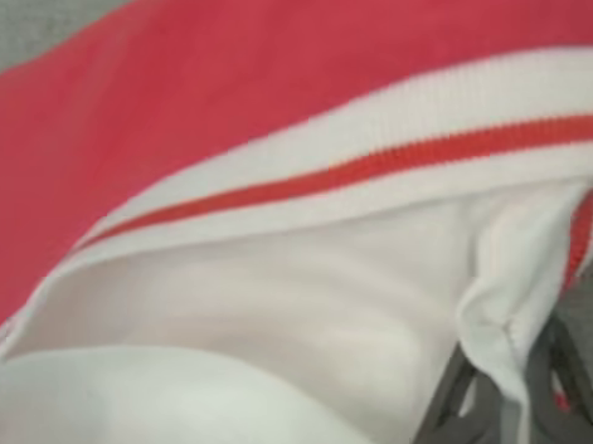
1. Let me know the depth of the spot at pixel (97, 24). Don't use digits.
Sixteen centimetres.
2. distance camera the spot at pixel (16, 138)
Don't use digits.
Eighteen centimetres.
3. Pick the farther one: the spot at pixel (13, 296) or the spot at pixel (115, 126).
The spot at pixel (13, 296).
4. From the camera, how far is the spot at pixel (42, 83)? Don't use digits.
Seventeen centimetres.
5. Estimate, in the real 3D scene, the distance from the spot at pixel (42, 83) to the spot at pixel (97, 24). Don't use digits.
Two centimetres.
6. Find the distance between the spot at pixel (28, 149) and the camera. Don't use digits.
Eighteen centimetres.
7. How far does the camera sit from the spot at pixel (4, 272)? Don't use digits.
Nineteen centimetres.
